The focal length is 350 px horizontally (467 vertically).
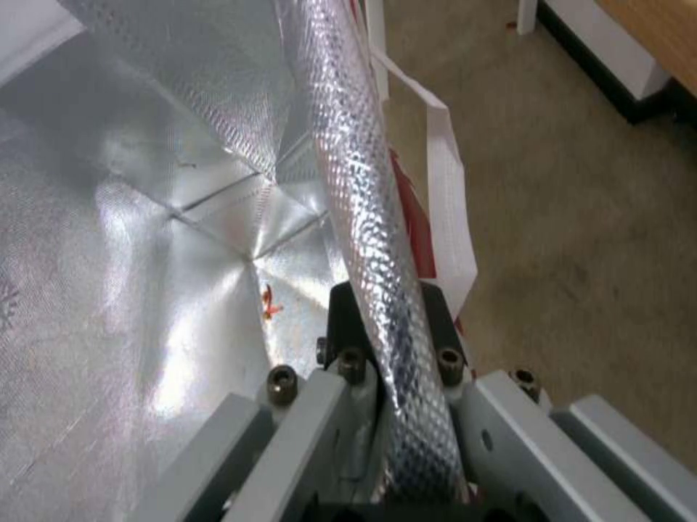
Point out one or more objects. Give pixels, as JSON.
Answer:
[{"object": "white paper handle", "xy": [450, 188]}]

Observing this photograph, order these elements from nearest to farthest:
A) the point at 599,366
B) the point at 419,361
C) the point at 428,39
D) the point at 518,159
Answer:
1. the point at 419,361
2. the point at 599,366
3. the point at 518,159
4. the point at 428,39

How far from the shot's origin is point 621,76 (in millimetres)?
955

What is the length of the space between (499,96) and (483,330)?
0.60 meters

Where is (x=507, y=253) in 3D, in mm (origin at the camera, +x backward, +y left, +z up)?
(-875, -394, 21)

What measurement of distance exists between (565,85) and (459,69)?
0.32 metres

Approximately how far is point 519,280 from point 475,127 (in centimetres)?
40.6

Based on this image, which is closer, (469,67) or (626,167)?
(626,167)

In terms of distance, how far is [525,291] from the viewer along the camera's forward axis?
82.8 centimetres

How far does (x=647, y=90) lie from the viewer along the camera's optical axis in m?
0.91

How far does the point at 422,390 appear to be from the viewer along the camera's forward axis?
0.09 m

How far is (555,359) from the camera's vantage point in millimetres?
751

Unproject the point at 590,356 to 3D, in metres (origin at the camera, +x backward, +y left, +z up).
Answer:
(-0.737, -0.511, -0.145)

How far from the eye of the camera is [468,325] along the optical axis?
82.3cm

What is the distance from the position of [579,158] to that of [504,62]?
36.2 cm

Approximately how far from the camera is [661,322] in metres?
0.73

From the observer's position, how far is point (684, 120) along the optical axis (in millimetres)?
898

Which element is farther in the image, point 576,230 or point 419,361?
point 576,230
